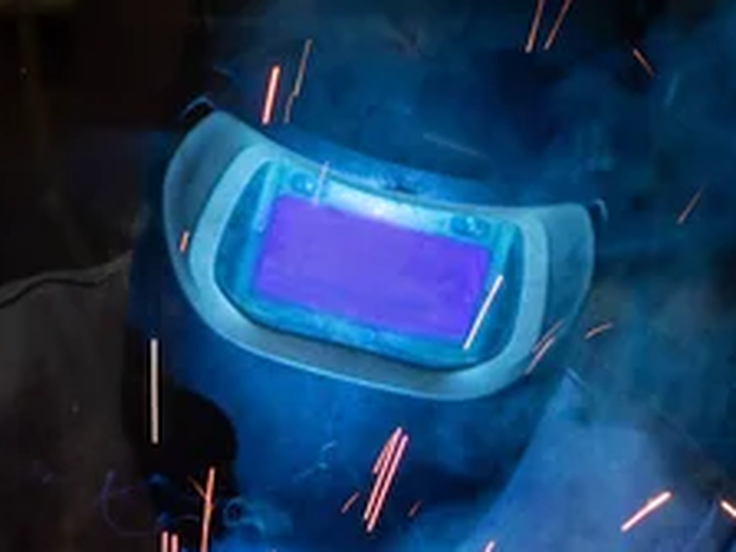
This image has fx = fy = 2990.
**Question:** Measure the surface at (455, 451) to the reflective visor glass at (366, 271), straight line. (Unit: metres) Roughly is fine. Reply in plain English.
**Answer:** Around 0.1 metres.

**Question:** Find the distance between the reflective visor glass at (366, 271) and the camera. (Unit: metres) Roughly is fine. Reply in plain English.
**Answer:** That's 1.3 metres.

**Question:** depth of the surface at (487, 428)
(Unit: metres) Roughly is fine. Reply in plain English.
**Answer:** Estimated at 1.3 metres.

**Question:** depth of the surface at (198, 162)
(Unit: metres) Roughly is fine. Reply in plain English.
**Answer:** About 1.3 metres from the camera.

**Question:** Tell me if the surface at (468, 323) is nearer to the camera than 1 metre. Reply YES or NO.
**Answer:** NO

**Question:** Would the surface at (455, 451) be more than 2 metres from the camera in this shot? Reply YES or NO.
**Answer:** NO

